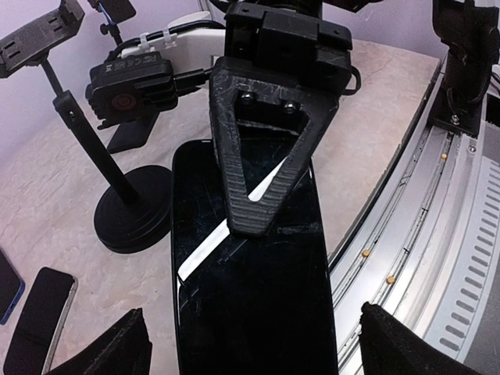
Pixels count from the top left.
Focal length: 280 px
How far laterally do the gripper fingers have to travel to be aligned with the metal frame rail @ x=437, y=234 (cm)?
Just about 15.8 centimeters to the right.
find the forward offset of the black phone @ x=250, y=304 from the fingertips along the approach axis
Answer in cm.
Looks like 1.3 centimeters.
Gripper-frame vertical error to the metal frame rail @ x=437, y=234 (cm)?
Shift 3.4 centimeters down.
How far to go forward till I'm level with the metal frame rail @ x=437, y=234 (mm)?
95 millimeters from the fingertips.
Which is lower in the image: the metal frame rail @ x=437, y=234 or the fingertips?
The fingertips are lower in the image.
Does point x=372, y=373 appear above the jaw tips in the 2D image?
No.
